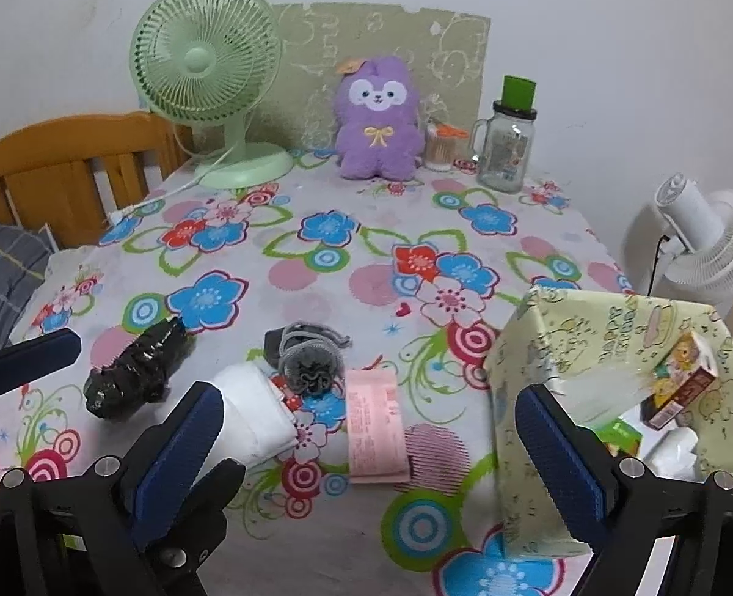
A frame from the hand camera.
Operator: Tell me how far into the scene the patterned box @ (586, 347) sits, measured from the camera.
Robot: ~248 millimeters.
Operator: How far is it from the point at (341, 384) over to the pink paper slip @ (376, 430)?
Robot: ~53 millimeters.
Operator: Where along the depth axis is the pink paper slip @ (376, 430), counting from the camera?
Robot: ~249 millimeters.
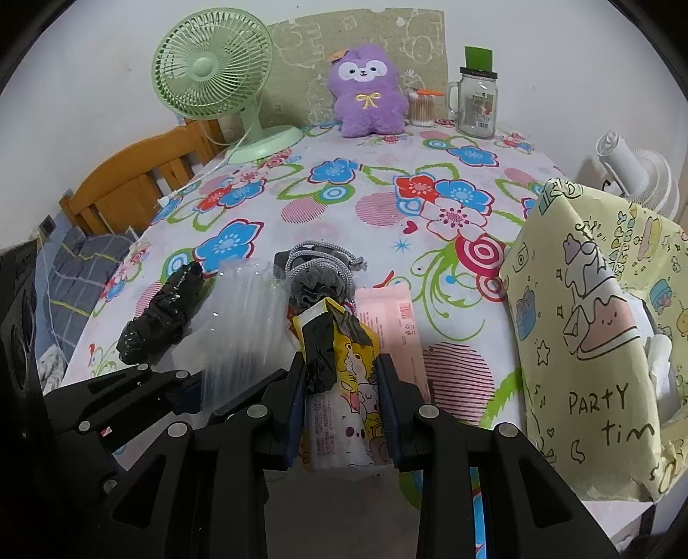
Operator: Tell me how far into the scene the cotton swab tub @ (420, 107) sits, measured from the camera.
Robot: ~414 millimeters.
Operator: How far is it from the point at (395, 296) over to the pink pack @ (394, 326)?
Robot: ~25 millimeters.
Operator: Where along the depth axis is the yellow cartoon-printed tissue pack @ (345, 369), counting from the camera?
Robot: ~95 millimeters.
